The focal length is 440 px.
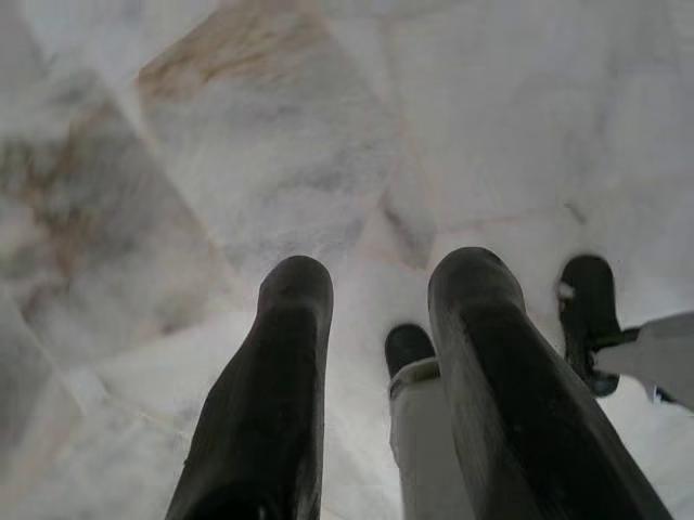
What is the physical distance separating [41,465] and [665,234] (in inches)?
36.07

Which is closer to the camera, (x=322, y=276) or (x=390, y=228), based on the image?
(x=322, y=276)

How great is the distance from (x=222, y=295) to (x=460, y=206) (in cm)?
34.7

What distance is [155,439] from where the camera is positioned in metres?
0.612

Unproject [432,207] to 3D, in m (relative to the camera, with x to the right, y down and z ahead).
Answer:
(0.110, -0.069, 0.591)

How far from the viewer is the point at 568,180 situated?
22.75 inches

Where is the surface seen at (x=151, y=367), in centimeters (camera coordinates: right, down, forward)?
(-27.9, 15.3, 61.0)

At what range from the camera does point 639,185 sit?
0.573 m

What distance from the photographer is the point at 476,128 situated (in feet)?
1.919

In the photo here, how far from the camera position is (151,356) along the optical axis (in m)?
0.610

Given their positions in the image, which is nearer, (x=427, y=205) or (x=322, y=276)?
(x=322, y=276)

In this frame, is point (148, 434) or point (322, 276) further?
point (148, 434)

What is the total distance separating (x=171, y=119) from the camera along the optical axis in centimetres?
60.5

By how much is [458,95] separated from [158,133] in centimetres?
41.4

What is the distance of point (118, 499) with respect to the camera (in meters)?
0.616

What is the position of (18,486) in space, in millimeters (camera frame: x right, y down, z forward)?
(-472, 325, 620)

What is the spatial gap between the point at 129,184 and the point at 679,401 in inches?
26.39

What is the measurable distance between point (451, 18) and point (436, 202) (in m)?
0.247

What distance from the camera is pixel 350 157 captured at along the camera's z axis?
596mm

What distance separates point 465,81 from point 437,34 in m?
0.075

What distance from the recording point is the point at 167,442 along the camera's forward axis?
2.008 feet
